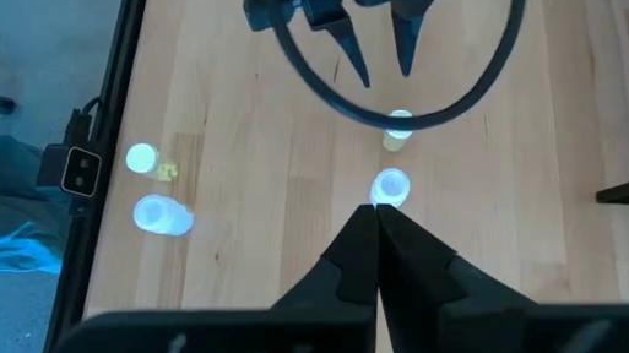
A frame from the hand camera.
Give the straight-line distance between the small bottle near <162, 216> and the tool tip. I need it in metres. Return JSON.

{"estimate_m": 0.294}

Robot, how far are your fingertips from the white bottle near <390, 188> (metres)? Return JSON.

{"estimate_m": 0.239}

